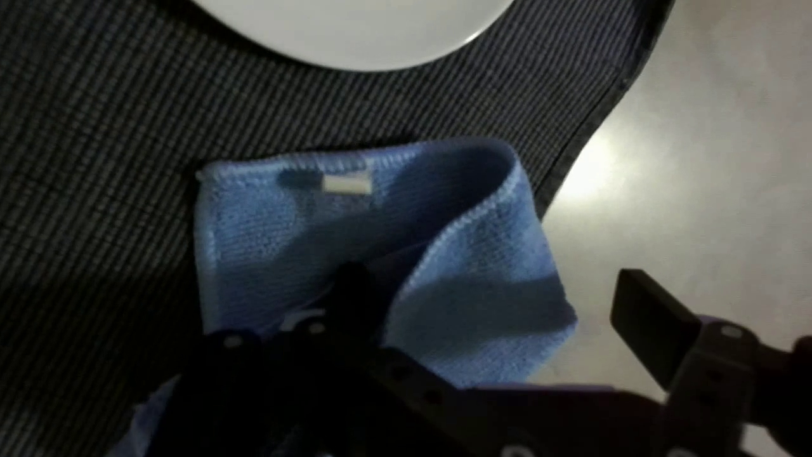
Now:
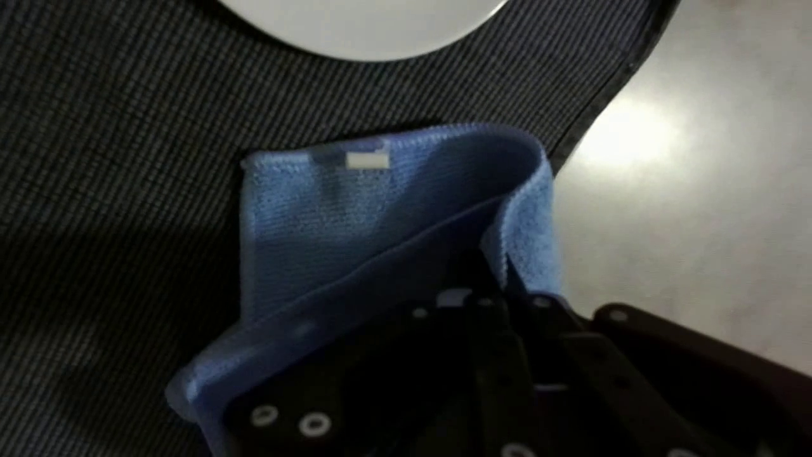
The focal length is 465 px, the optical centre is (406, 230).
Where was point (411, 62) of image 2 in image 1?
[404, 74]
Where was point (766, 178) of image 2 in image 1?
[744, 195]
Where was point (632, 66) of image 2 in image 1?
[625, 82]
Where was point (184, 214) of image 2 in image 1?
[141, 250]
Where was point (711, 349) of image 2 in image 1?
on the gripper
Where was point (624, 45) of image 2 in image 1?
[616, 61]
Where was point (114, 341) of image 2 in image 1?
[49, 410]
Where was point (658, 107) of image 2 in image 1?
[647, 125]
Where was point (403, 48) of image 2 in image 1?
[398, 58]
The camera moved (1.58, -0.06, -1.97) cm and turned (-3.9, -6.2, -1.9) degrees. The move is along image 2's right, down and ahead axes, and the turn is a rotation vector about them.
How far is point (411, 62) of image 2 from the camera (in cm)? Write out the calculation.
In image 1: (404, 74)
Lens distortion: small
Corrected for the turn = (404, 74) rotated by (3.9, 6.2, 1.9) degrees = (461, 38)
Shift in x = 461 - 411 = 50 px
Pixels from centre = 461 - 406 = 55 px
Depth = (focal length · move right - pixels from centre · move ahead) / shift = (465 · 1.58 - 55 · (-1.97)) / 50 = (734.7 - (-108.35)) / 50 = 843.05 / 50 = 16.9 cm
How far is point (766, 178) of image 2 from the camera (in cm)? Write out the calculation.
In image 1: (744, 195)
Lens distortion: small
Corrected for the turn = (744, 195) rotated by (3.9, 6.2, 1.9) degrees = (832, 171)
Shift in x = 832 - 766 = 66 px
Pixels from centre = 832 - 406 = 426 px
Depth = (focal length · move right - pixels from centre · move ahead) / shift = (465 · 1.58 - 426 · (-1.97)) / 66 = (734.7 - (-839.22)) / 66 = 1573.92 / 66 = 23.8 cm
